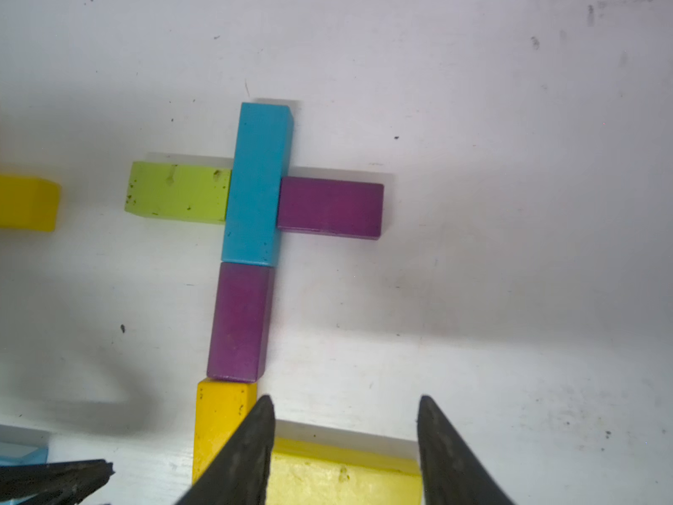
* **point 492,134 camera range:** 173 millimeters
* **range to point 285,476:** 150 millimeters
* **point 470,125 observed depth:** 174 millimeters
